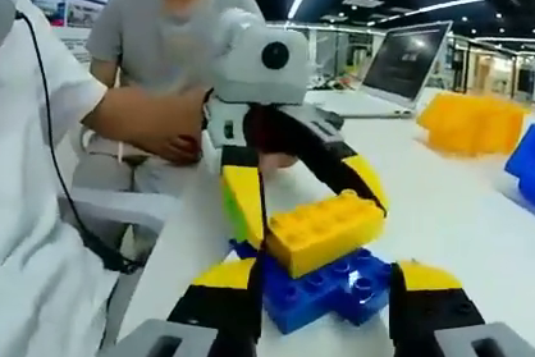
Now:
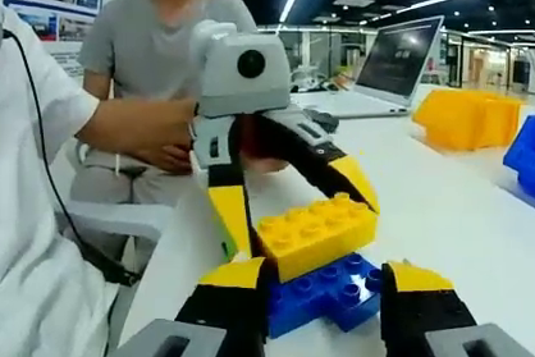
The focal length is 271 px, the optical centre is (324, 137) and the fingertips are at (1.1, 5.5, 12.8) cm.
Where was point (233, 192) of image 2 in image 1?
[251, 177]
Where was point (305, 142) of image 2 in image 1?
[318, 138]
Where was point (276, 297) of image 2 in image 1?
[289, 293]
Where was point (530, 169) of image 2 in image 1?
[531, 177]
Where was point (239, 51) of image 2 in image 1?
[265, 42]
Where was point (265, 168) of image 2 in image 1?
[275, 163]
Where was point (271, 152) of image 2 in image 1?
[282, 147]
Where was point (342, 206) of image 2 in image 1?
[350, 203]
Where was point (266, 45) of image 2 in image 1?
[290, 38]
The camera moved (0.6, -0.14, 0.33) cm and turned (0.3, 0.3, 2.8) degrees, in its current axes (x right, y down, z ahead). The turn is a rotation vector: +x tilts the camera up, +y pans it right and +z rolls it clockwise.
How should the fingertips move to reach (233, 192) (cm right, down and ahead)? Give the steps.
Match in image 1: (251, 177)
Lens distortion: too large to triangulate
Depth by eye ≈ 14.3 cm
Right of the camera ≈ -5.1 cm
Down from the camera ≈ 3.1 cm
Offset = (right, down, depth) - fingertips = (-5.1, 3.1, 14.3) - (1.1, 5.5, 12.8) = (-6.2, -2.4, 1.5) cm
Between the fingers? no
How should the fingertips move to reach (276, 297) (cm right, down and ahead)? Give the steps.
Match in image 1: (289, 293)
Lens distortion: too large to triangulate
Depth by eye ≈ 10.2 cm
Right of the camera ≈ -2.1 cm
Down from the camera ≈ 7.0 cm
Offset = (right, down, depth) - fingertips = (-2.1, 7.0, 10.2) - (1.1, 5.5, 12.8) = (-3.2, 1.5, -2.6) cm
Between the fingers? maybe
